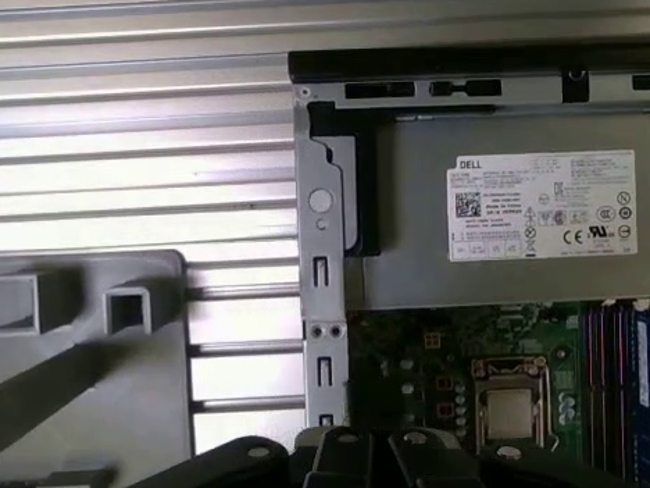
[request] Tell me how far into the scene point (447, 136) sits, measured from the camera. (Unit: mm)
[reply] Close to 221 millimetres.
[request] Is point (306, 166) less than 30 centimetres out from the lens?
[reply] Yes.
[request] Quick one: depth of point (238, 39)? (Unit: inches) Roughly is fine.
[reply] Roughly 15 inches.
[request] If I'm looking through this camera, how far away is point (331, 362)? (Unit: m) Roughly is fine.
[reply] Maybe 0.21 metres.
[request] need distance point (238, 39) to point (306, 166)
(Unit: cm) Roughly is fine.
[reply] That's roughly 21 centimetres.
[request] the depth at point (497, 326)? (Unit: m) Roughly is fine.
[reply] Point (497, 326) sits about 0.37 metres away.
